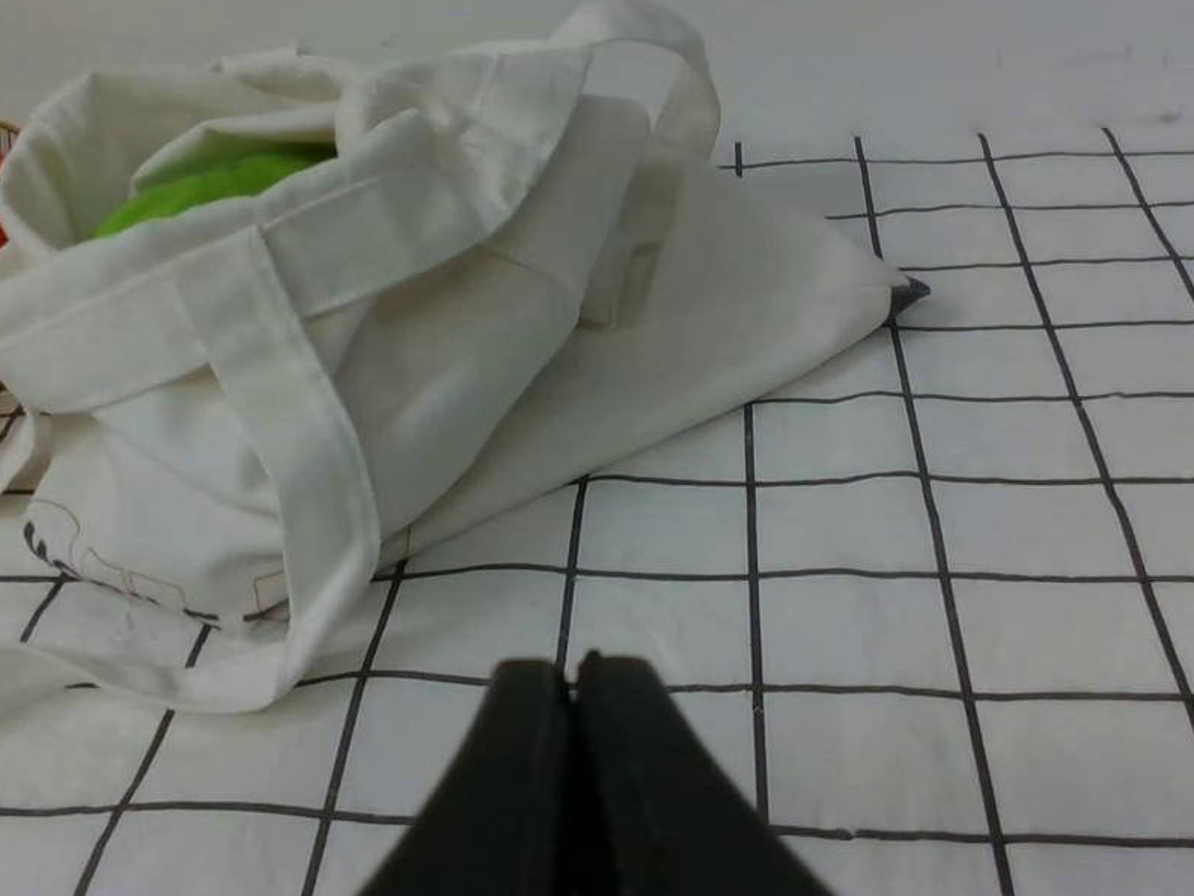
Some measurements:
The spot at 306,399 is 64 mm above the tabletop.
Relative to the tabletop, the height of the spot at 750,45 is 38 mm.
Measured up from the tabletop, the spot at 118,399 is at 61 mm.
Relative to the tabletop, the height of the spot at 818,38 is 40 mm.
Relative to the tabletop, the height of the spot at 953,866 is 0 mm.
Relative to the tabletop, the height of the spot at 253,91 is 69 mm.
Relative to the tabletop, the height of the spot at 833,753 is 0 mm.
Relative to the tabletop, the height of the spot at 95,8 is 67 mm.
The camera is 252 mm above the tabletop.
